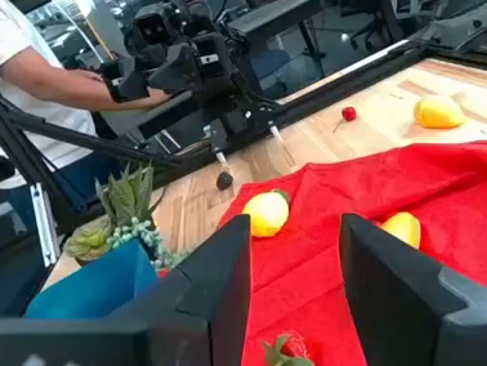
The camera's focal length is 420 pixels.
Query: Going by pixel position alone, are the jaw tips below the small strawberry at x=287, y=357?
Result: no
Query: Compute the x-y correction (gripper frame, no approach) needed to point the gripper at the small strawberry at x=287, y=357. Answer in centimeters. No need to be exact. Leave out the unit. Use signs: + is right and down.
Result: [1, 17]
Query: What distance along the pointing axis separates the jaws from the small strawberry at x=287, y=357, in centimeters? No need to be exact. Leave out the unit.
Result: 12
